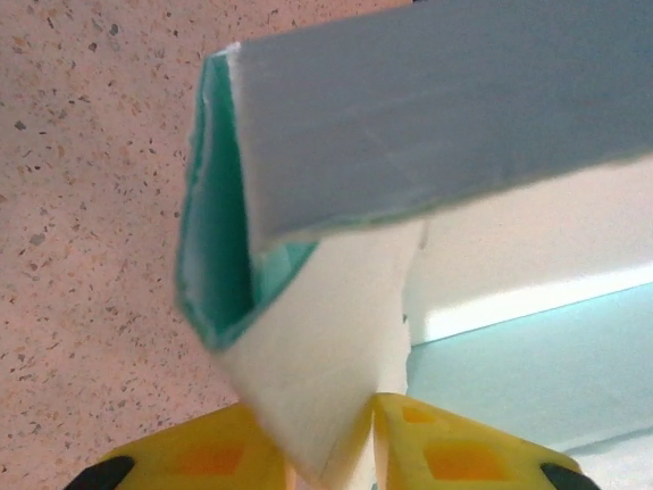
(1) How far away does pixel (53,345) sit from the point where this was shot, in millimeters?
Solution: 169 mm
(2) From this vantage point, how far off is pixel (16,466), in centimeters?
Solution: 16.3 cm
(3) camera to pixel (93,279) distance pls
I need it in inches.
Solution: 7.0 in
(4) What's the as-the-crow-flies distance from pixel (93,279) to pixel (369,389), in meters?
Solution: 0.140 m
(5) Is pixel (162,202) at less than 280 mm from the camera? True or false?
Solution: True
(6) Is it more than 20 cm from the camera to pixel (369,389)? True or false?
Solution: False
